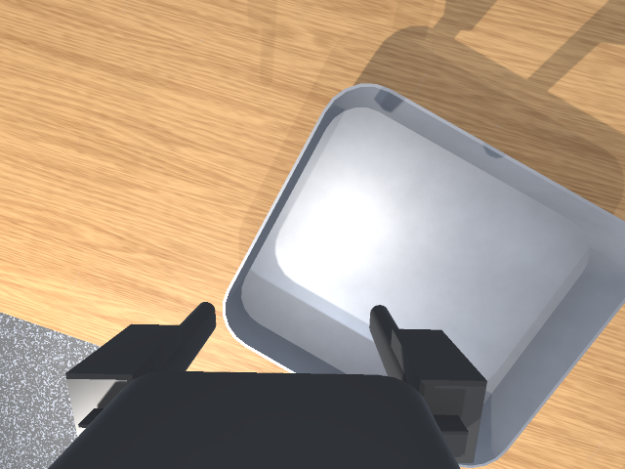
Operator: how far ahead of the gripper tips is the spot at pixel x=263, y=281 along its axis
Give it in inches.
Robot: 4.3 inches
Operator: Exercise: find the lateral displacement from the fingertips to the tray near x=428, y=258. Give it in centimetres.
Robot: Right 11.8 centimetres
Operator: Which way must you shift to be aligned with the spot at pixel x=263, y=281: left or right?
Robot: Left
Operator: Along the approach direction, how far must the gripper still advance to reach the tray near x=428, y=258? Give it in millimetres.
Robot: 100 millimetres
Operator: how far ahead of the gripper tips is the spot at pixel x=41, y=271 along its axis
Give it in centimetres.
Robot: 12.8 centimetres
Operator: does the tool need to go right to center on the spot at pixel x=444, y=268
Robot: Yes
